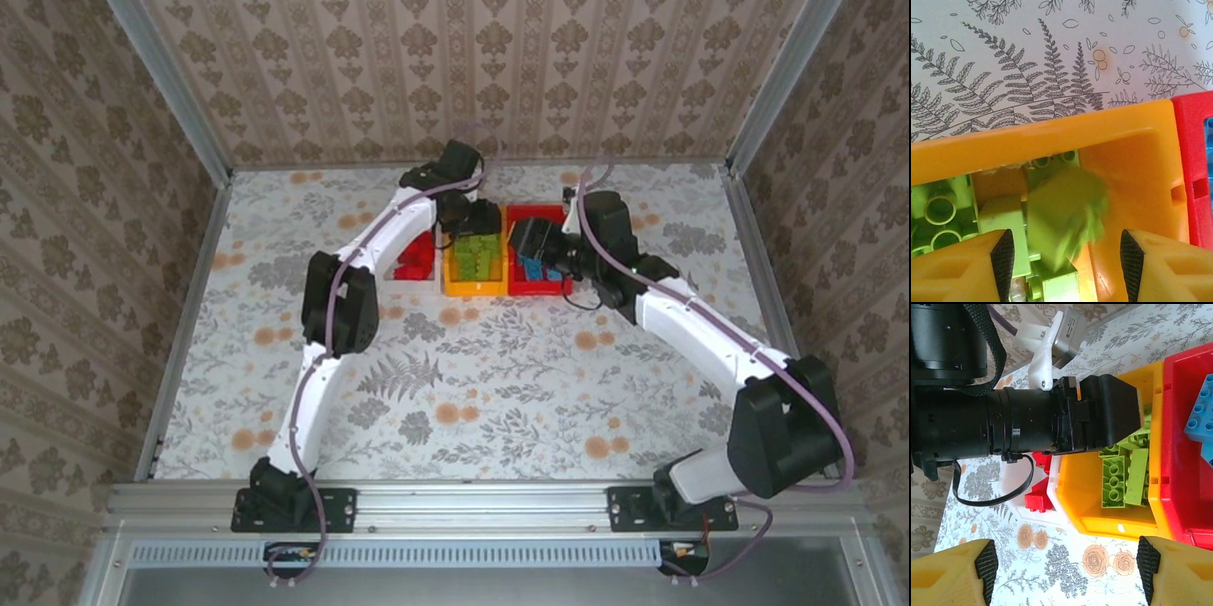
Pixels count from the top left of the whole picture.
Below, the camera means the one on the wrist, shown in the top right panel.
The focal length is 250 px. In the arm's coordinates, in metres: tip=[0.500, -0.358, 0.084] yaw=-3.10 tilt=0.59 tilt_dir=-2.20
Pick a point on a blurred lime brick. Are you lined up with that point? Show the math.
Blurred lime brick: at (1064, 214)
Spot straight below the gripper: (1049, 225)
Gap right in the image ~ 0.006 m
Gap up in the image ~ 0.006 m
Image right, in the arm's axes = (cos(yaw), sin(yaw)) = (cos(-3.10), sin(-3.10)) = (-0.999, -0.042)
Image up, in the arm's axes = (-sin(yaw), cos(yaw)) = (0.042, -0.999)
Move = gap right * image right + gap up * image up = 0.006 * (-0.999, -0.042) + 0.006 * (0.042, -0.999) = (-0.006, -0.006) m
New position = tip + move = (0.500, -0.358) + (-0.006, -0.006) = (0.494, -0.364) m
Distance to move = sqrt((-0.006)**2 + (-0.006)**2) = 0.008 m
Lined up (within 0.02 m)? 0.008 < 0.02, so yes
